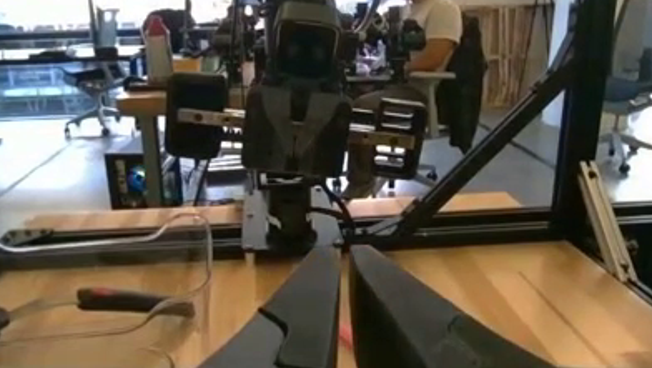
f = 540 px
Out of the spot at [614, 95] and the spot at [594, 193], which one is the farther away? spot at [614, 95]
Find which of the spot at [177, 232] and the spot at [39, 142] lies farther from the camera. spot at [39, 142]
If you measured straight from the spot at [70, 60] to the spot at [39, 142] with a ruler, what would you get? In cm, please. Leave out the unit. 81.7
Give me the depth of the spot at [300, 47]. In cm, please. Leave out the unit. 38.1
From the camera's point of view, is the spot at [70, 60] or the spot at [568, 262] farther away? spot at [70, 60]
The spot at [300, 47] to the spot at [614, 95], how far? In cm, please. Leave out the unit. 386.3
